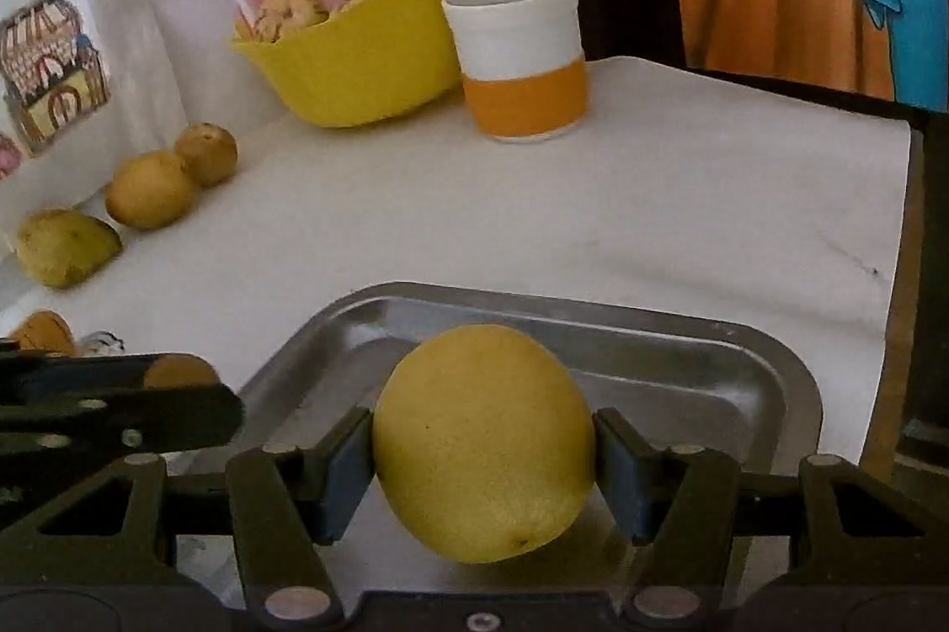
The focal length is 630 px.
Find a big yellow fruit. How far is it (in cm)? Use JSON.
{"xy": [483, 428], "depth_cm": 11.9}
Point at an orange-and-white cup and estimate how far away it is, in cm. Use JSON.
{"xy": [520, 53], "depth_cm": 34.9}
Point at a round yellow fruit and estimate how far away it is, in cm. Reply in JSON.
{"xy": [151, 189], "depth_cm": 37.5}
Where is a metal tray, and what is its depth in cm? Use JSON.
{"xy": [698, 383], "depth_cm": 20.1}
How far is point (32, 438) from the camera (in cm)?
10.4
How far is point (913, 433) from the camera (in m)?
0.735
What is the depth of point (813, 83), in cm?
58.2
